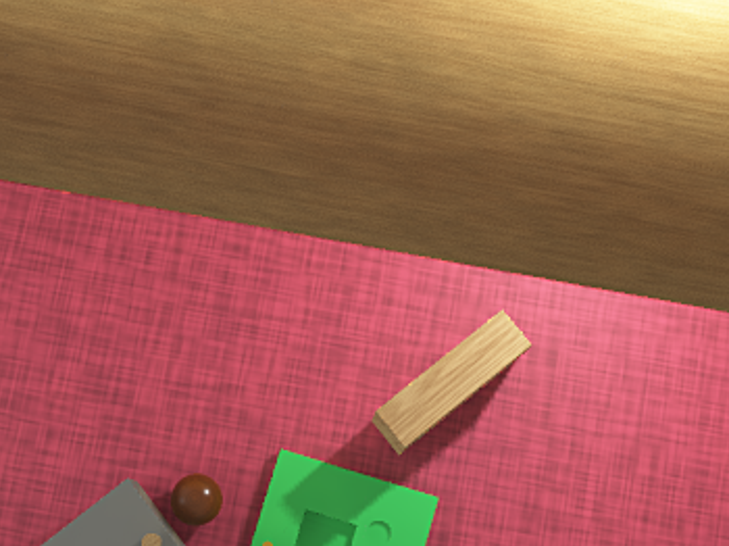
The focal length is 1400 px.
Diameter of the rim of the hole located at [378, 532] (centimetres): 2 centimeters
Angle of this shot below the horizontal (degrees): 79°
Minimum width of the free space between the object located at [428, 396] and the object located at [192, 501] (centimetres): 14 centimeters
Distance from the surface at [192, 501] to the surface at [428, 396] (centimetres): 21 centimeters
